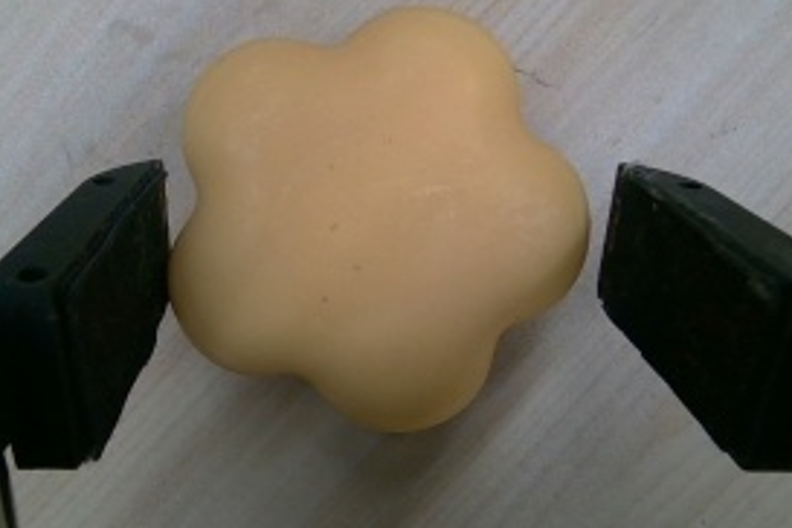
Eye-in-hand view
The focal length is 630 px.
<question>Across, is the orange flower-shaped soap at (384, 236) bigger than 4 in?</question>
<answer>No</answer>
